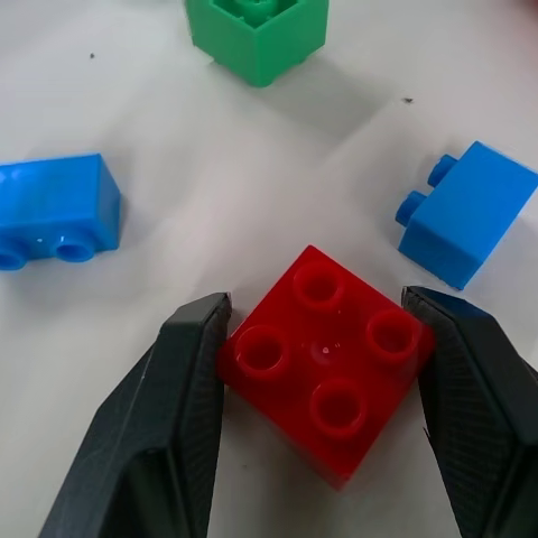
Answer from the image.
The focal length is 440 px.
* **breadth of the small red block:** 0.032 m.
